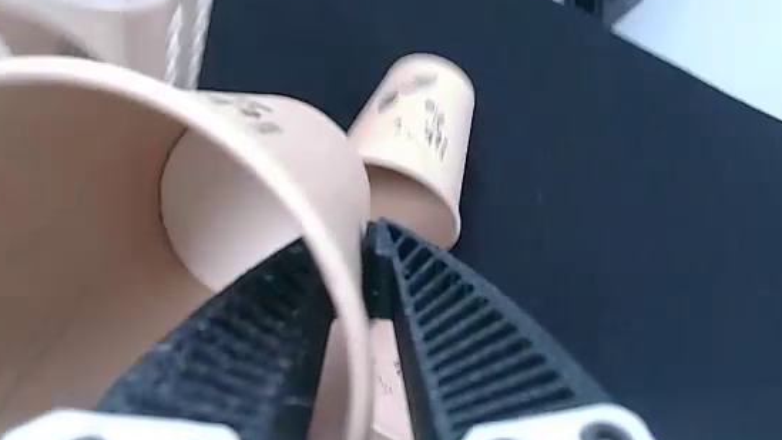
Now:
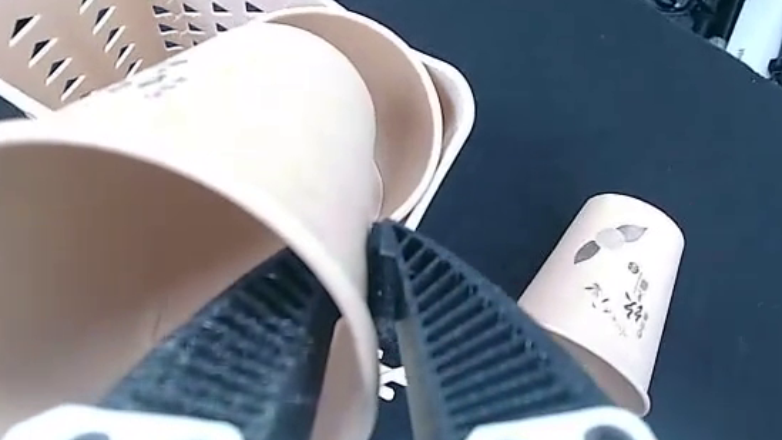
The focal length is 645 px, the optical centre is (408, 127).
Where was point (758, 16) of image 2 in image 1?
hidden
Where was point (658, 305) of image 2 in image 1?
[456, 133]
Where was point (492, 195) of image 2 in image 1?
[301, 86]
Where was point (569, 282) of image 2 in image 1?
[379, 121]
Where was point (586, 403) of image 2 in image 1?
on the gripper
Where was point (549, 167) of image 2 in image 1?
[352, 59]
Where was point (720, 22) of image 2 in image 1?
hidden
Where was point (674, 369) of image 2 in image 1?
[486, 221]
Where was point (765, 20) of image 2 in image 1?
hidden
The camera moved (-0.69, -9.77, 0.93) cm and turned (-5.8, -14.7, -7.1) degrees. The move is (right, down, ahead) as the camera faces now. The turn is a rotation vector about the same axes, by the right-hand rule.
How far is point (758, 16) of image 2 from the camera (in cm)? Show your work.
Same point in image 1: hidden, so can't triangulate
Depth ≈ 108.1 cm
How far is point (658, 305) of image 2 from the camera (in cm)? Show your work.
Same point in image 1: (456, 133)
Lens distortion: small
Corrected for the turn = (456, 133) rotated by (5.8, 14.7, 7.1) degrees = (633, 83)
Parallax in y = 83 - 305 = -222 px
Pixels from centre = 83 - 127 = -44 px
Depth = (focal length · move down - pixels from centre · move ahead) / parallax = (645 · (-9.77) - (-44) · 0.93) / (-222) = (-6301.65 - (-40.92)) / (-222) = -6260.73 / (-222) = 28.2 cm
